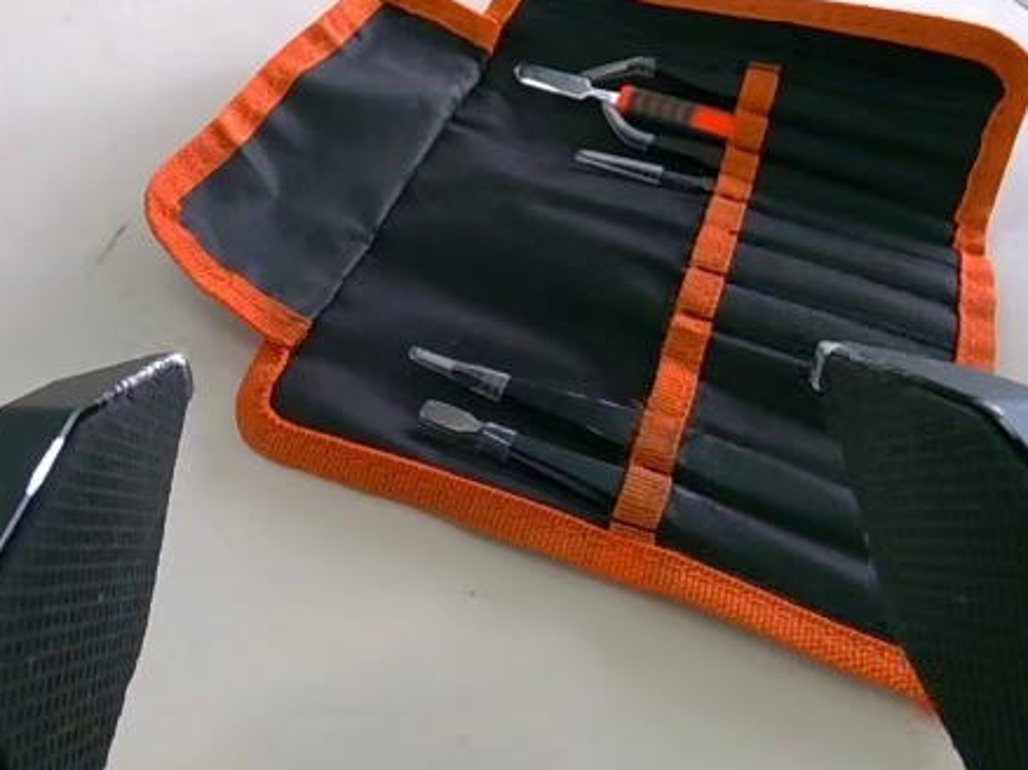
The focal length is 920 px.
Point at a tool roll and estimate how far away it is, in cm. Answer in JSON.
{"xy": [388, 205], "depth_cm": 25.0}
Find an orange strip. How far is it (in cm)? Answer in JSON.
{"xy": [648, 473], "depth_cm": 19.5}
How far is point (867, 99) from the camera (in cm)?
27.2
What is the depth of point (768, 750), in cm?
16.3
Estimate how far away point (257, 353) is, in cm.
21.8
